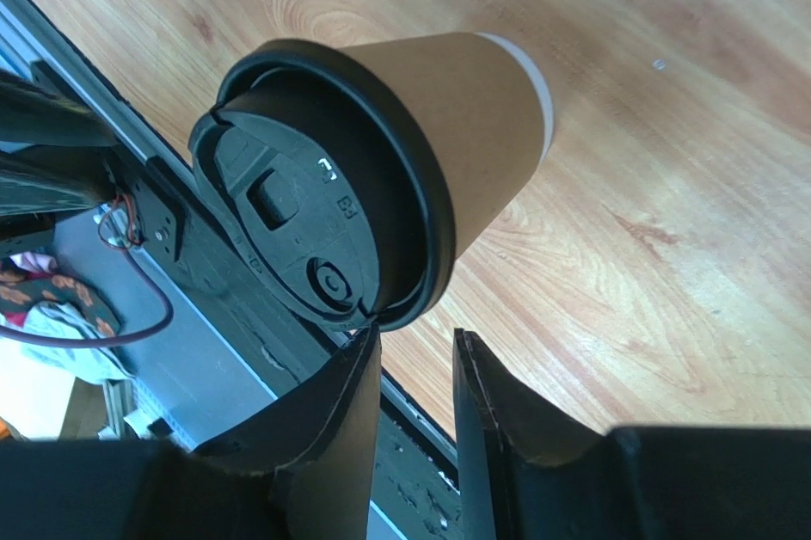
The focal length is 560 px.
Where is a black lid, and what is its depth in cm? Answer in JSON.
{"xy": [314, 156], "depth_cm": 13.3}
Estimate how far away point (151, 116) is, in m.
0.40
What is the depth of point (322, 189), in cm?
13.9
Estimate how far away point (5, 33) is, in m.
0.49
